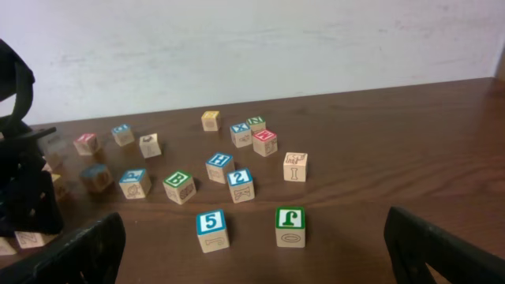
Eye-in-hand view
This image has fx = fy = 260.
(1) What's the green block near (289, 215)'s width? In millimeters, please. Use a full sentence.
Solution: A gripper closing on the green block near (289, 215) needs an opening of about 30 millimeters.
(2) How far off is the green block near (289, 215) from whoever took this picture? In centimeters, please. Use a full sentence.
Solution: Relative to the camera, the green block near (289, 215) sits at a depth of 27.2 centimeters.
